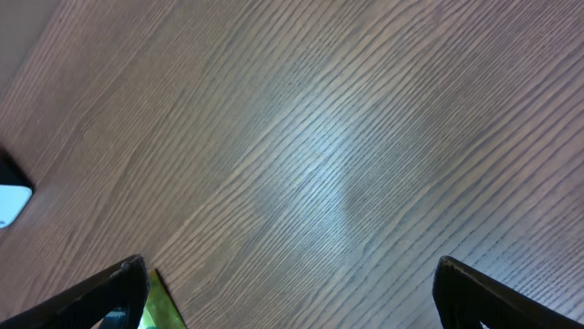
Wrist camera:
### What's the camera's distance to point [97, 104]?
~413 mm

### I'd like the distance from the camera to point [370, 71].
~309 mm

### I want to know how far point [419, 45] is from the camera.
~296 mm

